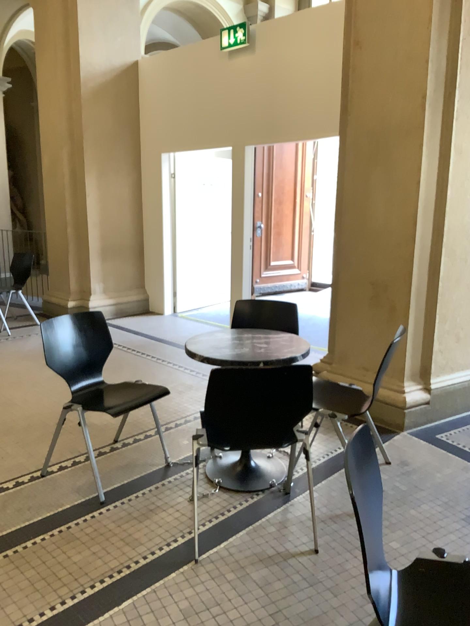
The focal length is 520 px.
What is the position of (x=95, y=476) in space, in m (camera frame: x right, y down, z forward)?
(-0.69, 0.81, 2.56)

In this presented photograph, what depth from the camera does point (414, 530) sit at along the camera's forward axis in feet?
7.60

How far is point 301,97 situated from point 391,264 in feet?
7.35

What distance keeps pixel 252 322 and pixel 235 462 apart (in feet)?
2.84

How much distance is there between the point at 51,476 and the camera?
2.71 m

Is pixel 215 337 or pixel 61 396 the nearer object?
pixel 215 337

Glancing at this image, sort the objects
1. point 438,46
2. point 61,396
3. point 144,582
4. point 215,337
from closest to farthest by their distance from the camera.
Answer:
point 144,582 < point 215,337 < point 438,46 < point 61,396

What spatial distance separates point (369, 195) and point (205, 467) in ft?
6.49

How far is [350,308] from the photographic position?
3648mm

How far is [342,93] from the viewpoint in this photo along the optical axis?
3461 millimetres

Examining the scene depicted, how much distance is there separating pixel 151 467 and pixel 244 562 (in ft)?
3.01

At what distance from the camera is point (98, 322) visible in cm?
300

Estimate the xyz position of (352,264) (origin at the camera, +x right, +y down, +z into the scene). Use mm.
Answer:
(794, -321, 3574)

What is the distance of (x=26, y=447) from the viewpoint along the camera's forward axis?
123 inches

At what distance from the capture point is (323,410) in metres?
2.73

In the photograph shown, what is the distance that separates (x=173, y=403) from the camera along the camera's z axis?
3.78 metres

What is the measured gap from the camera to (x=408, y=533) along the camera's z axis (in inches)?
90.5

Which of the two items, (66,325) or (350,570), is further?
(66,325)

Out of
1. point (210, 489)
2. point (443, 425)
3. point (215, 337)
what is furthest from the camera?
point (443, 425)

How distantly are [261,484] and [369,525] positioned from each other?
3.93 ft

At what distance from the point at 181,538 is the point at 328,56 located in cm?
406

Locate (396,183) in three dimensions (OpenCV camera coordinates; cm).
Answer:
(100, -79, 326)

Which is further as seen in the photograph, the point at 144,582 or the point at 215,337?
the point at 215,337
